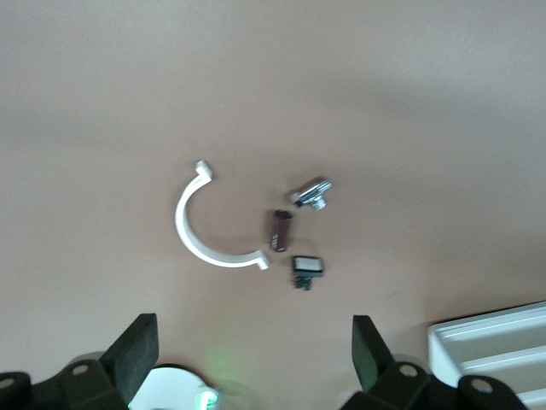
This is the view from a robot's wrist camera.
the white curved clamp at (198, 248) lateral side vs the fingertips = Left
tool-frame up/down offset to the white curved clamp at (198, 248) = Down by 32 mm
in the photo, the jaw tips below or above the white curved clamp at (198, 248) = Below
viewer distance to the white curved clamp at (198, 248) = 525 mm
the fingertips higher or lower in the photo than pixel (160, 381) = Higher
